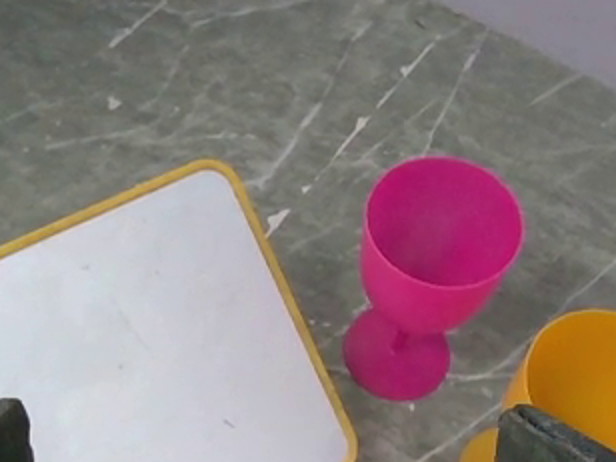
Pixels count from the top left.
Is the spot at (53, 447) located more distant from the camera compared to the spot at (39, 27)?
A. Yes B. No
B
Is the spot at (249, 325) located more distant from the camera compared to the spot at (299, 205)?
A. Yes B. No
B
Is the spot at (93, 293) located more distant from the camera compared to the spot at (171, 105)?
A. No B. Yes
A
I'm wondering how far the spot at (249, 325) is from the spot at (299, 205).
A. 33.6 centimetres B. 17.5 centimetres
B
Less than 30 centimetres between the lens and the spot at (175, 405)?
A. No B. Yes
A
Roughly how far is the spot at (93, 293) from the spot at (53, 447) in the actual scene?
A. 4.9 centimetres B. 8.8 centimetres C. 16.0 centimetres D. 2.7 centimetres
B
